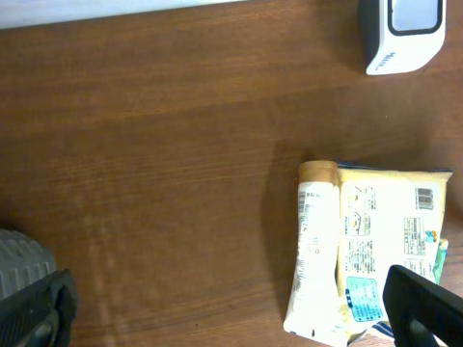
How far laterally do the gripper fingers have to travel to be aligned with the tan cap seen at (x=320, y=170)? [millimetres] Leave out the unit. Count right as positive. 103
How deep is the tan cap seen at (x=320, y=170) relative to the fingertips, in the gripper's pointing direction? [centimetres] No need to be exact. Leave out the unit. 26
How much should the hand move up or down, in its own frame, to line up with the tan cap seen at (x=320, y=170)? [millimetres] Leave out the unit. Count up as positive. -86
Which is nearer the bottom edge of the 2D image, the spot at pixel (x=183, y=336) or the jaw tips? the spot at pixel (x=183, y=336)
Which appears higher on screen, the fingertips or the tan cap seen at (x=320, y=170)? the tan cap seen at (x=320, y=170)
